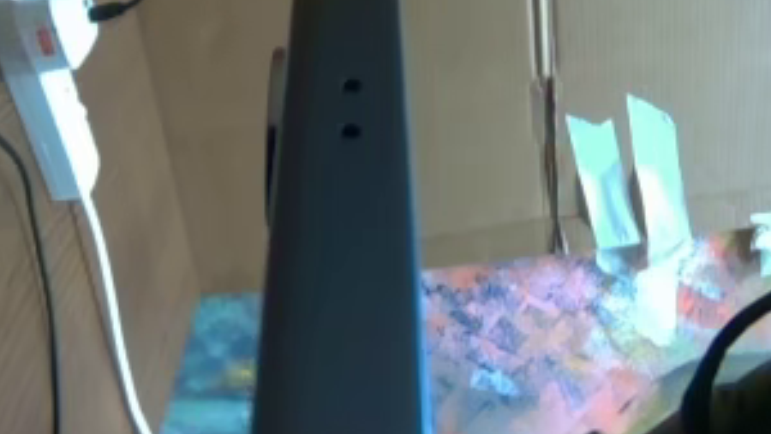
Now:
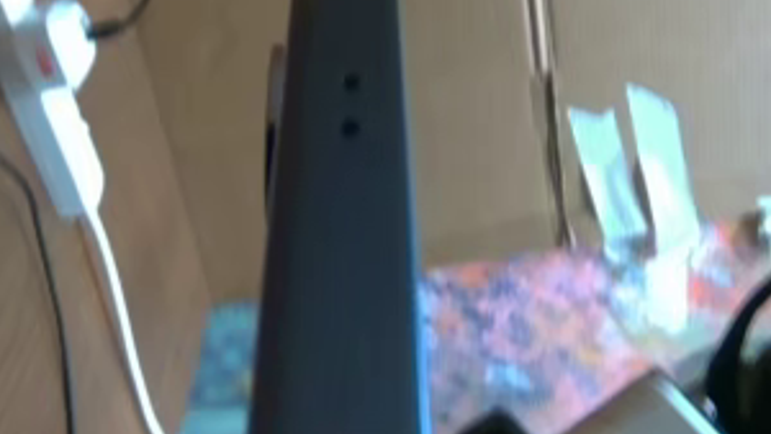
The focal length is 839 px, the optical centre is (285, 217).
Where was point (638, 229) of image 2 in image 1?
[631, 240]
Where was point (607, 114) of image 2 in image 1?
[606, 123]
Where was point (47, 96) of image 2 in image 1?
[46, 76]
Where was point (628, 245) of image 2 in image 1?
[620, 255]
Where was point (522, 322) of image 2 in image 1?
[511, 327]
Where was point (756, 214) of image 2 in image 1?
[749, 230]
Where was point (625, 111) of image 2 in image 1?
[624, 121]
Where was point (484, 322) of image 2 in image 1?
[472, 326]
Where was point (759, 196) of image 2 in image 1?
[752, 213]
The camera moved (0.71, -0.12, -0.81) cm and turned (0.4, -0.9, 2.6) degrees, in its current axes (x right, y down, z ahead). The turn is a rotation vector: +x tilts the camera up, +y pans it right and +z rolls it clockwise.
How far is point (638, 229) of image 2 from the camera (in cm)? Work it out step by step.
Match in image 1: (631, 240)
Lens distortion: small
Without the rotation = (631, 240) rotated by (-0.4, 0.9, -2.6) degrees = (647, 230)
Disparity in x = 647 − 638 = 9 px, too small to triangulate
Depth ≈ 100.3 cm
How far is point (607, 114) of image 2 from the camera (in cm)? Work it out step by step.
Match in image 1: (606, 123)
Lens distortion: small
Without the rotation = (606, 123) rotated by (-0.4, 0.9, -2.6) degrees = (616, 114)
Disparity in x = 616 − 607 = 9 px, too small to triangulate
Depth ≈ 95.0 cm
